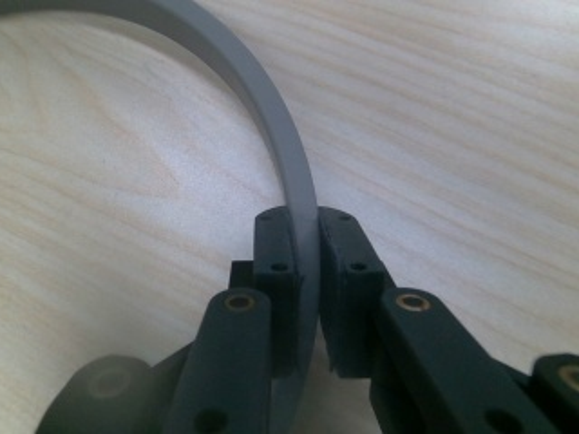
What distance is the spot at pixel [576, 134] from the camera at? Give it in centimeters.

approx. 12.9cm

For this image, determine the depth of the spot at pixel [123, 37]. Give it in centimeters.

approx. 14.3cm

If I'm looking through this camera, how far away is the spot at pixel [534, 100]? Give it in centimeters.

approx. 13.2cm

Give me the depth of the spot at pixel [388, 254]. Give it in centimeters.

approx. 12.1cm

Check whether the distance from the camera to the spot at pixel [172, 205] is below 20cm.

yes

